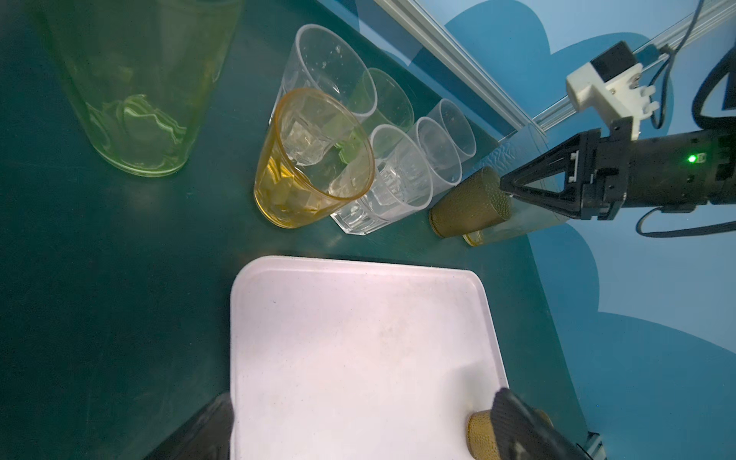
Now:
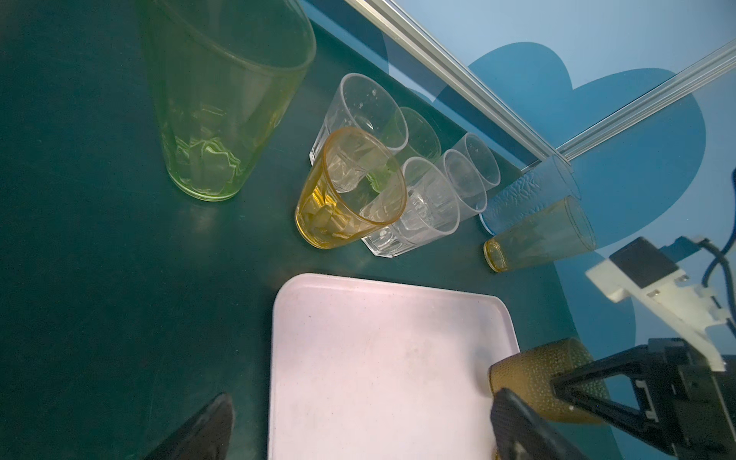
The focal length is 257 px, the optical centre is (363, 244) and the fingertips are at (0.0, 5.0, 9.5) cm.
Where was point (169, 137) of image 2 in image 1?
[74, 95]
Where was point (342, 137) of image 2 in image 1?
[299, 99]
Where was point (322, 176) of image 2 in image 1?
[275, 144]
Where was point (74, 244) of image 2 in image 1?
out of view
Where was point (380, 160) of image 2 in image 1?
[345, 128]
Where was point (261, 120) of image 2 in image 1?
[192, 72]
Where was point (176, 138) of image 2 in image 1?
[83, 97]
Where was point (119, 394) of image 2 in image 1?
[45, 403]
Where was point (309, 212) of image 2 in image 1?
[266, 187]
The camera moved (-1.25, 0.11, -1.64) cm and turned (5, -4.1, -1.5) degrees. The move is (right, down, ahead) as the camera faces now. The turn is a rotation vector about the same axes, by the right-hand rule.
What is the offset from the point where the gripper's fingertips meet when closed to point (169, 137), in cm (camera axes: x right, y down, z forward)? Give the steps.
Match in image 1: (74, 95)
Lens distortion: small
Corrected for the turn = (74, 95) rotated by (-5, 4.1, 1.5) degrees = (127, 126)
Parallax in x = 127 - 169 = -42 px
Pixels from centre = 127 - 363 = -236 px
Depth = (focal length * move right - pixels from centre * move ahead) / parallax = (257 * (-1.25) - (-236) * (-1.64)) / (-42) = (-321.25 - 387.04) / (-42) = -708.29 / (-42) = 16.9 cm
Right of the camera ~ -12.8 cm
Down from the camera ~ -6.7 cm
Offset = (right, down, depth) - fingertips = (-12.8, -6.7, 16.9) - (0.0, 5.0, 9.5) = (-12.8, -11.7, 7.4) cm
If I closed now, would that point be between the fingertips? no
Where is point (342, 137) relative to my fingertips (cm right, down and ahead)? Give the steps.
Match in image 1: (299, 99)
Lens distortion: small
Corrected for the turn = (299, 99) rotated by (-5, 4.1, 1.5) degrees = (324, 128)
Parallax in x = 324 - 342 = -18 px
Pixels from centre = 324 - 363 = -39 px
Depth = (focal length * move right - pixels from centre * move ahead) / parallax = (257 * (-1.25) - (-39) * (-1.64)) / (-18) = (-321.25 - 63.96) / (-18) = -385.21 / (-18) = 21.4 cm
Right of the camera ~ -1.7 cm
Down from the camera ~ -8.4 cm
Offset = (right, down, depth) - fingertips = (-1.7, -8.4, 21.4) - (0.0, 5.0, 9.5) = (-1.7, -13.4, 11.9) cm
If I closed now, would that point be between the fingertips? no
